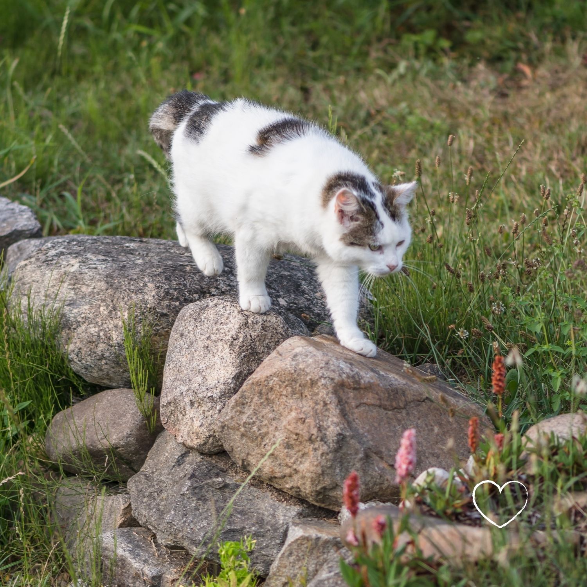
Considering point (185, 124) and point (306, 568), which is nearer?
point (306, 568)

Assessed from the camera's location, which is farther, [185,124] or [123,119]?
[123,119]

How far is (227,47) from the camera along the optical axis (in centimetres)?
1359

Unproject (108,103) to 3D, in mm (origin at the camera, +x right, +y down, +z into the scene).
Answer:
(-1566, -1609, 12102)

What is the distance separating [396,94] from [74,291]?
591 cm

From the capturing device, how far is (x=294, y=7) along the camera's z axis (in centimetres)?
1410

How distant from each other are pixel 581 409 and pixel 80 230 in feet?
15.9

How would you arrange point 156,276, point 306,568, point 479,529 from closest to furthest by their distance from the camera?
1. point 479,529
2. point 306,568
3. point 156,276

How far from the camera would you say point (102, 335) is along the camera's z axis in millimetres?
6312

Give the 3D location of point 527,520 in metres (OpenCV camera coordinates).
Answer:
(0.65, 0.63, 3.97)

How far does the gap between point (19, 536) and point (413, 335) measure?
199 centimetres

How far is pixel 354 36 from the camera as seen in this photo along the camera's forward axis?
1371cm

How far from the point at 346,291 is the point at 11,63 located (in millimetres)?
7331

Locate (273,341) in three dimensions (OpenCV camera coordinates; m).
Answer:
(-0.08, 0.20, 5.81)

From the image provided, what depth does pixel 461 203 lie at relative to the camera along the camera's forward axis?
931cm

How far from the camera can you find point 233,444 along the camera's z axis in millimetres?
5168

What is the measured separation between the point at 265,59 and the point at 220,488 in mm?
8430

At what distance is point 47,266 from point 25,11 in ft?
24.5

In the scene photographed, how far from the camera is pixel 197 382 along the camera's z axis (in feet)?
18.4

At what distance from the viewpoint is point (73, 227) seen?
965 centimetres

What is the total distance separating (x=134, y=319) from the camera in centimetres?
622

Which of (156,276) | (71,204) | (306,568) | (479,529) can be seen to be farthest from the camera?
(71,204)

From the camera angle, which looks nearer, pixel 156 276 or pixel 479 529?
pixel 479 529
